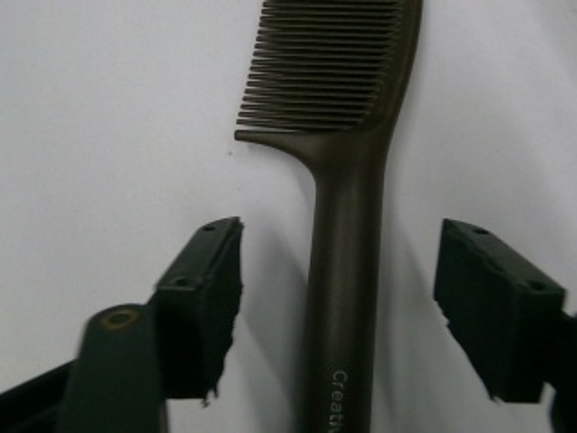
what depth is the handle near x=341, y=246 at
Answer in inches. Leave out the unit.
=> 4.2
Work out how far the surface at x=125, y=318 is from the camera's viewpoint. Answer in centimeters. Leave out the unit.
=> 6.3
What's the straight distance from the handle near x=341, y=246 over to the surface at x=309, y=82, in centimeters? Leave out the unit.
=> 5.4
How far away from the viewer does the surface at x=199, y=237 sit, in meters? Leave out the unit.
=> 0.084
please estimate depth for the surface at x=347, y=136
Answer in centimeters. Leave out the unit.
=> 11.6
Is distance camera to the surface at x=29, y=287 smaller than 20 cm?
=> Yes
